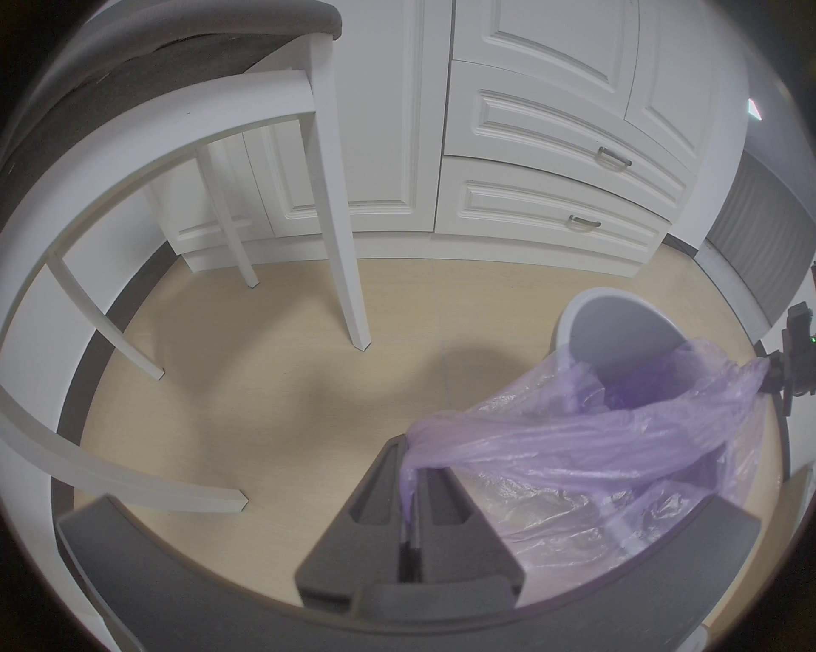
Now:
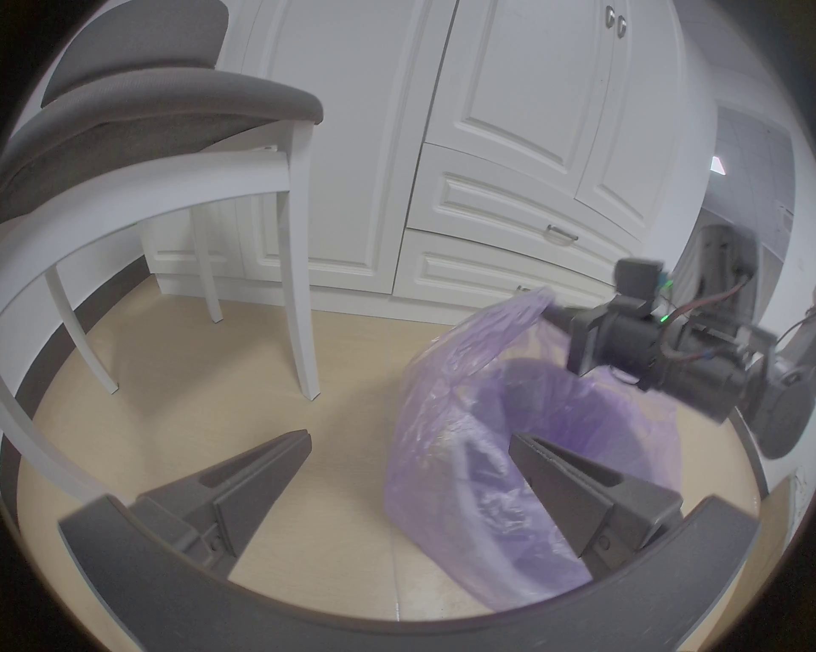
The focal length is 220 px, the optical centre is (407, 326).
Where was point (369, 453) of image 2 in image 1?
[429, 400]
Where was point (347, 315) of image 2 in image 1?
[387, 259]
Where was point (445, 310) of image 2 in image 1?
[492, 245]
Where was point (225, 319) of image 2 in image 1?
[261, 282]
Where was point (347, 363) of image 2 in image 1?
[395, 308]
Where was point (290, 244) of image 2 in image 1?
[324, 174]
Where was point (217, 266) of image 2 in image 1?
[244, 230]
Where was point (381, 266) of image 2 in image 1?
[419, 202]
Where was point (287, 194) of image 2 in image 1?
[313, 115]
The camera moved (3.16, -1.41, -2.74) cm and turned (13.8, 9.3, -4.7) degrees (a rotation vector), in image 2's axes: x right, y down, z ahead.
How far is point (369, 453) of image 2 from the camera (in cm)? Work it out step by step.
In image 1: (429, 400)
Lens distortion: too large to triangulate
Estimated depth ≈ 33.2 cm
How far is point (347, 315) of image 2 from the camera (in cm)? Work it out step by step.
In image 1: (387, 259)
Lens distortion: small
Corrected for the turn = (387, 259) rotated by (-13.8, -9.3, 4.7) degrees = (355, 310)
Shift in x = 355 - 347 = 8 px, too small to triangulate
Estimated depth ≈ 61.3 cm
